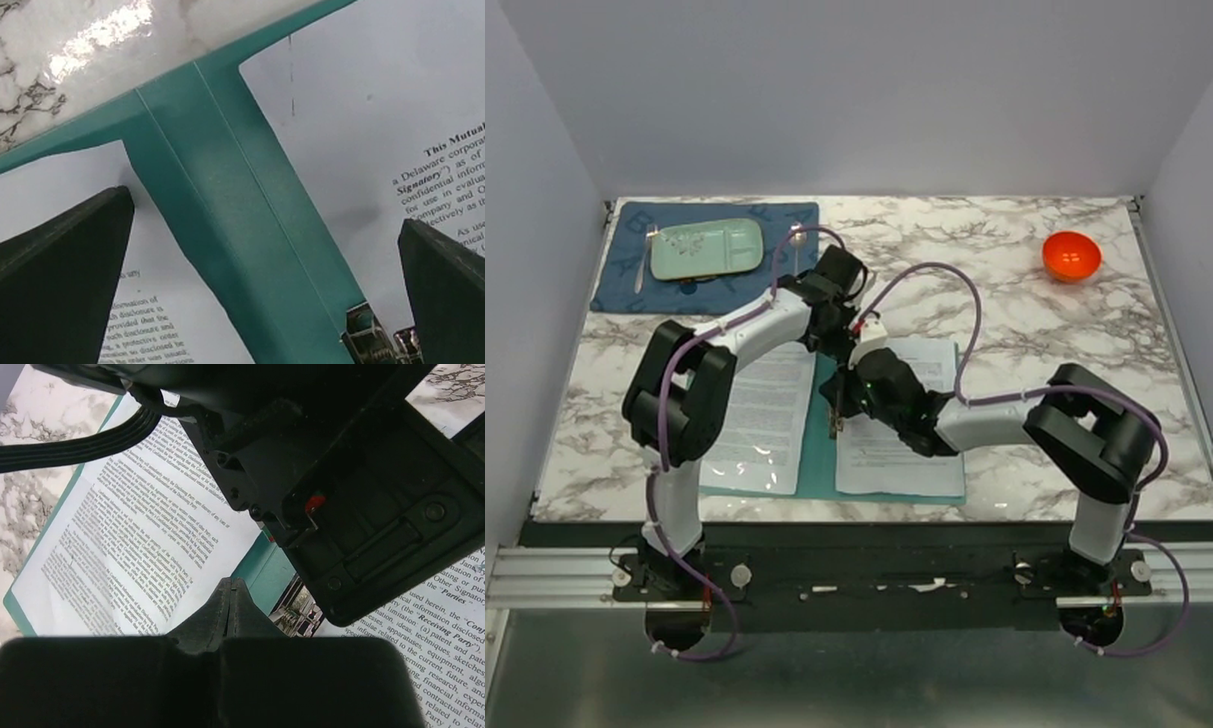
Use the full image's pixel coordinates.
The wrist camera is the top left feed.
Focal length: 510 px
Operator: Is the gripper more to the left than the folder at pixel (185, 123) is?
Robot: no
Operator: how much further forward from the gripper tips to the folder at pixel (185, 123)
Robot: The folder at pixel (185, 123) is 3.4 centimeters ahead.
